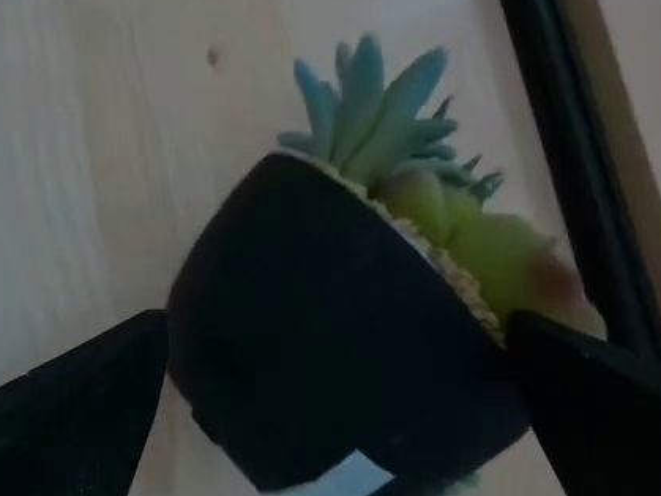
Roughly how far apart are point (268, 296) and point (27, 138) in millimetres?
117

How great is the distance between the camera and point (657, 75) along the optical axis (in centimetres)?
30.1

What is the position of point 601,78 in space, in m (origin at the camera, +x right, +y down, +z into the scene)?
(0.142, -0.089, 0.281)

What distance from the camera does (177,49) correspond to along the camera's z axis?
188 mm

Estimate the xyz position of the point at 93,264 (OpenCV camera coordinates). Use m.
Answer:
(-0.079, 0.006, 0.163)

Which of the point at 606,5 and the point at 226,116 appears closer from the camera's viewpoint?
the point at 226,116

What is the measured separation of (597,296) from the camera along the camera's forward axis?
24.7 centimetres

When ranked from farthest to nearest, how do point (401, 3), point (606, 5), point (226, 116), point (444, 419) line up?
1. point (606, 5)
2. point (401, 3)
3. point (226, 116)
4. point (444, 419)

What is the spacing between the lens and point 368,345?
0.10 m

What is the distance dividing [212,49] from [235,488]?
16.0cm

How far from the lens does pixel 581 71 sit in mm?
264

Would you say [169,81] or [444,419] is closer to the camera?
[444,419]

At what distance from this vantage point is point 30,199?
0.519 feet

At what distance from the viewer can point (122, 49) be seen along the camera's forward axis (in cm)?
18.0

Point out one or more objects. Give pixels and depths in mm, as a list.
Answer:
- tipped dark plant pot [327,367]: 99 mm

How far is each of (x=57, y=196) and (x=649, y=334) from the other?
0.827 ft

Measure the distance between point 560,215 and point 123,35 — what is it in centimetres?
20.5

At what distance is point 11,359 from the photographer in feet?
0.49
